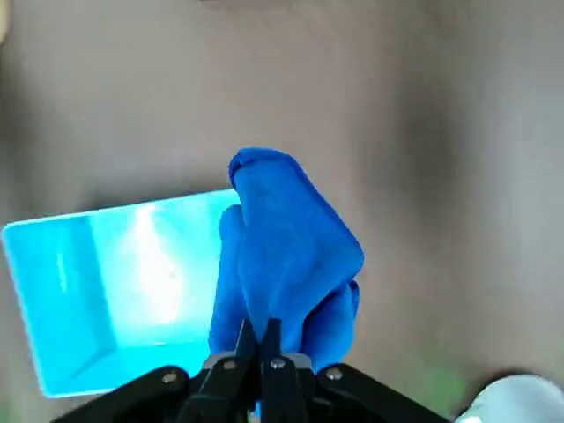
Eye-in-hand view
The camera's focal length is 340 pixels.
How far away does the spot at pixel (469,302) sit from the point where this was shot (millimeters)? Roughly is fine. Just the number. 509
I need to know if the spot at pixel (508,92) is closer than 700 millimeters to the camera. (yes/no) yes
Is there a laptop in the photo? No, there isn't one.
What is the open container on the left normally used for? It is normally used for holding or storing things.
Work out which of the spot at pixel (294,334) and the spot at pixel (487,406) is closer to the camera. spot at pixel (294,334)
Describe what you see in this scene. A black gripper at the bottom edge is at a folded piece of dark blue cloth. To its left is a shiny, light blue open container, and part of a rounded white object shows in the lower right corner. They are on a plain brownish-grey surface.
Need depth of the box at (106,282) from the camera. Report lengths in millimeters. Roughly is fine. Just the number. 528
